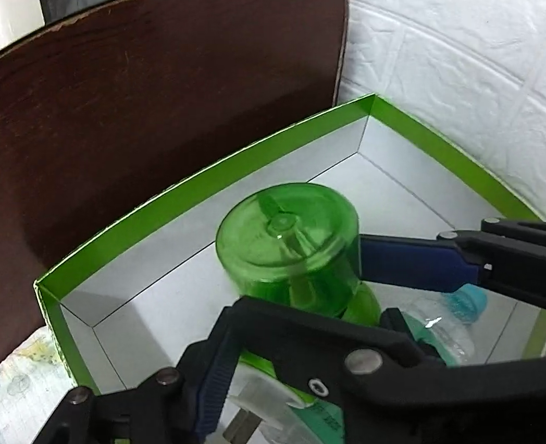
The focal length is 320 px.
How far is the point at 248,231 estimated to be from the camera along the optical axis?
94mm

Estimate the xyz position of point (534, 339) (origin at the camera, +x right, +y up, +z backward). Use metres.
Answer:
(0.154, -0.070, -0.134)

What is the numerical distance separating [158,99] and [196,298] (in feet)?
0.397

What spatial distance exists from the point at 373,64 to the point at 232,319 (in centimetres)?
22.7

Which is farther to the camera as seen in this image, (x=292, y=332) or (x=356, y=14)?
(x=356, y=14)

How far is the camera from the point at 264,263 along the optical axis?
8.4cm

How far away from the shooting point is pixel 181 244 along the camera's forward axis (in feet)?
0.643

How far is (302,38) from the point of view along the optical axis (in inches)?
7.04

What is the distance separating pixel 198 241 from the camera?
0.208 metres

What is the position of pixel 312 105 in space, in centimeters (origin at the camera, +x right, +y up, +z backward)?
(2.8, 8.9, -23.0)

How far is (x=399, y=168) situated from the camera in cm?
25.7

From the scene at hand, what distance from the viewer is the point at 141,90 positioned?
13.4 centimetres

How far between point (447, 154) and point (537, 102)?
83 mm

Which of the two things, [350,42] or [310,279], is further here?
[350,42]

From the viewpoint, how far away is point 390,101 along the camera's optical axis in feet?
0.766

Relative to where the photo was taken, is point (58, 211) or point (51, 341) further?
point (51, 341)

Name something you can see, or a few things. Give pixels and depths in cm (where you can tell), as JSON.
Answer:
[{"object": "clear plastic water bottle", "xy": [438, 337]}, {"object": "blue cap", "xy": [467, 303], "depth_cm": 16.0}]
